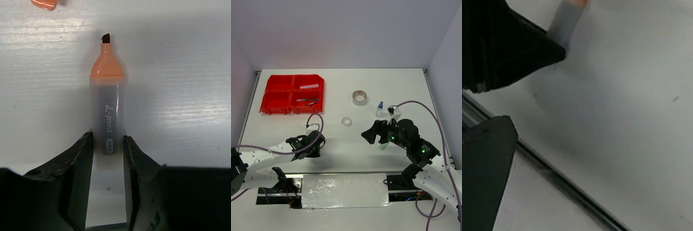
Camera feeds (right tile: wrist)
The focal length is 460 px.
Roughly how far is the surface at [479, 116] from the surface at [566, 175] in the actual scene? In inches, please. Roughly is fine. roughly 6 in
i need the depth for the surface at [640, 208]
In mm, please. 364 mm, roughly.
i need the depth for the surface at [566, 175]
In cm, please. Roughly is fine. Roughly 42 cm.
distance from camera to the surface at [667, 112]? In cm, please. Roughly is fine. Close to 35 cm.
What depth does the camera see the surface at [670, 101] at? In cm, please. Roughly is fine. Estimated at 35 cm.
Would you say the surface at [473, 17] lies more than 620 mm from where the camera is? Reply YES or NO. NO
